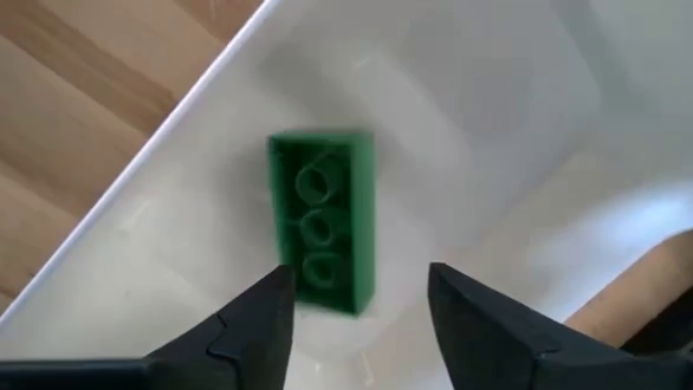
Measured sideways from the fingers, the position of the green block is 1.5cm to the left.
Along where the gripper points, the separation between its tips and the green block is 2.6cm.
